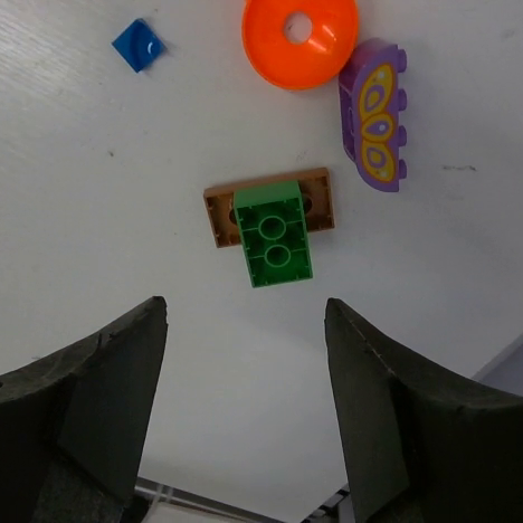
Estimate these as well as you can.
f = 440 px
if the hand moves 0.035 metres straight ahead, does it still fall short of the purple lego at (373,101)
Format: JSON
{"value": true}
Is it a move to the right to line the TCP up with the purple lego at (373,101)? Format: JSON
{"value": true}
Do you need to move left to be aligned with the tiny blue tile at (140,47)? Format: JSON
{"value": true}
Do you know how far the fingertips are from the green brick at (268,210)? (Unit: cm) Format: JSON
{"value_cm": 7.2}
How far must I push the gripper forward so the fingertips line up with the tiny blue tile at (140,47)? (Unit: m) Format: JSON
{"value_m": 0.110}
